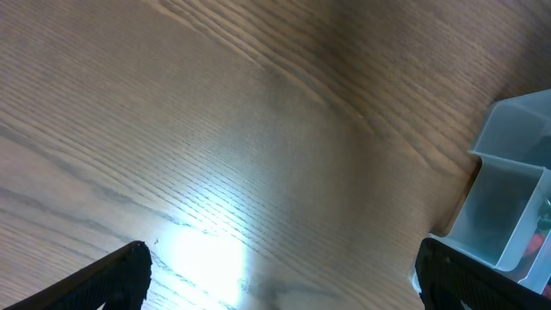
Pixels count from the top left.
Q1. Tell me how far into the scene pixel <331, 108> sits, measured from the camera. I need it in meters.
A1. The estimated depth of pixel <331, 108> from the camera is 0.303 meters.

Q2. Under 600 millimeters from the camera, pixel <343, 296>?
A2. yes

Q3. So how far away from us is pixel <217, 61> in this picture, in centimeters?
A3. The depth of pixel <217, 61> is 29.2 centimeters.

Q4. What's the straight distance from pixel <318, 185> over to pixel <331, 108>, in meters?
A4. The estimated distance from pixel <331, 108> to pixel <318, 185> is 0.085 meters.

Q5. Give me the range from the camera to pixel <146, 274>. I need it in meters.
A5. Measured from the camera, pixel <146, 274> is 0.098 meters away.

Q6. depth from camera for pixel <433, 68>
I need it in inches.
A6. Relative to the camera, pixel <433, 68> sits at a depth of 12.0 inches.

